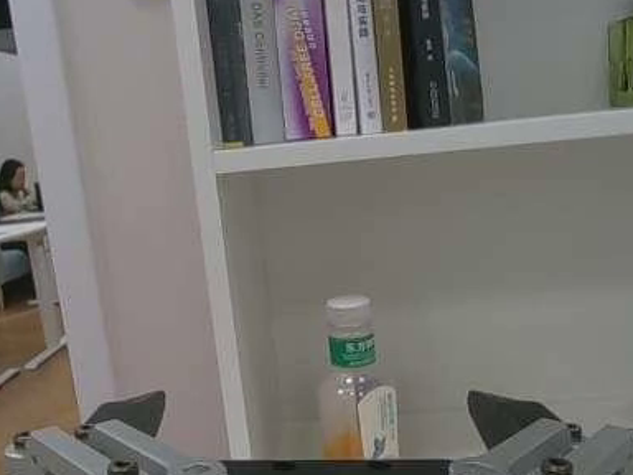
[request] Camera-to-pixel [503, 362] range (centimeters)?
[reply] about 77.0 centimeters
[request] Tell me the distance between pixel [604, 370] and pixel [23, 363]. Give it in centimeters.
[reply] about 329.9 centimeters
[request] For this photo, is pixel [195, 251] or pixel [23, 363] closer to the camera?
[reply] pixel [195, 251]
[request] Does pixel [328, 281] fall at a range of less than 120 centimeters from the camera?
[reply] yes
